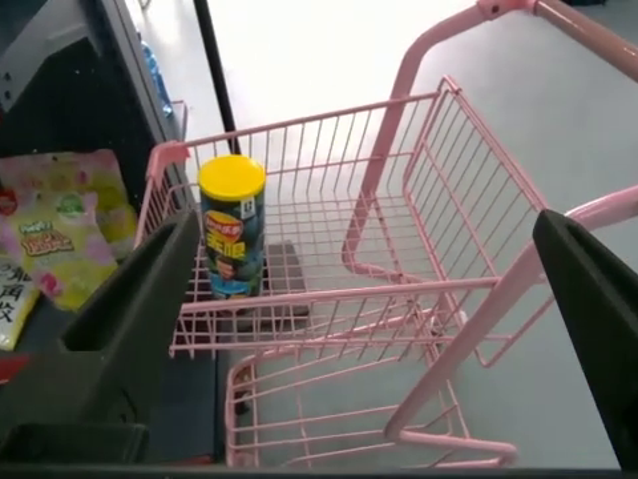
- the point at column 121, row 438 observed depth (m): 0.07
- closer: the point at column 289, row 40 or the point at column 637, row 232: point at column 637, row 232
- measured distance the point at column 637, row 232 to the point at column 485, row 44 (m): 1.53
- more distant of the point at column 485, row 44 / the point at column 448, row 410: point at column 485, row 44
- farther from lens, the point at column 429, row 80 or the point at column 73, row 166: point at column 429, row 80
